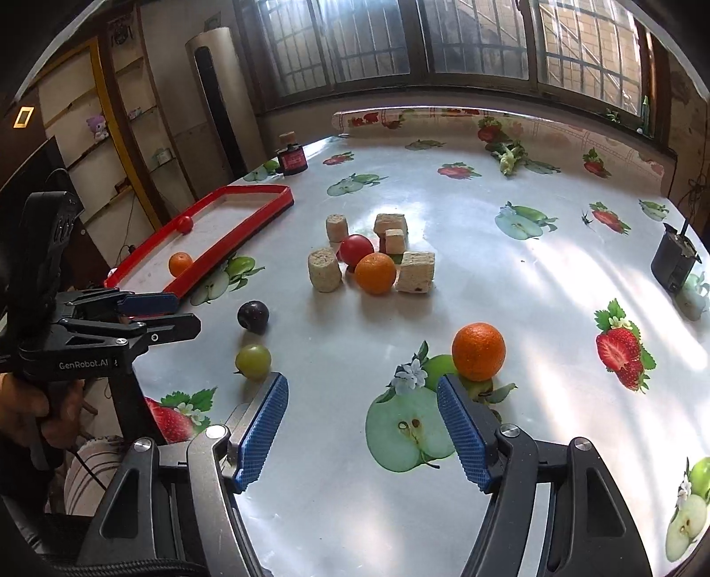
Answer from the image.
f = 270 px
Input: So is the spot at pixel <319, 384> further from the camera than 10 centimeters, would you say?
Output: yes
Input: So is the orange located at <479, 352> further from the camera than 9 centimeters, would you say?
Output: yes
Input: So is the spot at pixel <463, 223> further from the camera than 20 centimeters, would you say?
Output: yes
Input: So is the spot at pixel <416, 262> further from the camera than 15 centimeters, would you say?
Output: yes
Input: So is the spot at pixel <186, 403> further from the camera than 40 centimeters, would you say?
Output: no
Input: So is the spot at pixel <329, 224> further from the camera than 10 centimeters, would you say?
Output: yes
